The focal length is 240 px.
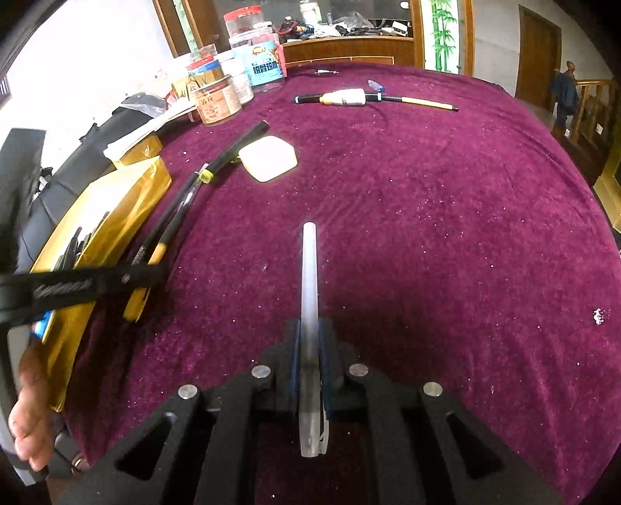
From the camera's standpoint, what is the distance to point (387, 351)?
0.377 ft

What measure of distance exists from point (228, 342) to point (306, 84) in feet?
1.73

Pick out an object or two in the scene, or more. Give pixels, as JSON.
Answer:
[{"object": "clear white pen", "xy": [309, 280]}, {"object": "gold box", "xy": [117, 202]}]

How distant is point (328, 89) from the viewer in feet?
1.24

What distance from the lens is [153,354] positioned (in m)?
0.13

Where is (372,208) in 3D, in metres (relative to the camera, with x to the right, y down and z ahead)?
(0.048, -0.041, 0.175)

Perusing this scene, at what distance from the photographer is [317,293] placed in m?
0.14

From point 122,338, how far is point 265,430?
14.0cm

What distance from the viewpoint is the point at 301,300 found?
13.4cm

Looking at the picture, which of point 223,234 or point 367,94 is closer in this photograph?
point 223,234

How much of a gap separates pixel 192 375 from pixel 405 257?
15.4cm

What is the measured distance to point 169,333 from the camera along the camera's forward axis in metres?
0.14

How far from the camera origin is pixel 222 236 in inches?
7.29

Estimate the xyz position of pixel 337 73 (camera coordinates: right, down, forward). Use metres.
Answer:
(0.070, -0.473, 0.461)

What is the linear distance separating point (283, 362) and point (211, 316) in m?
0.08

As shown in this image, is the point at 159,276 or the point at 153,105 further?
the point at 153,105

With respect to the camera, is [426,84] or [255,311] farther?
[426,84]

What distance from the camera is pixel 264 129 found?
277 mm
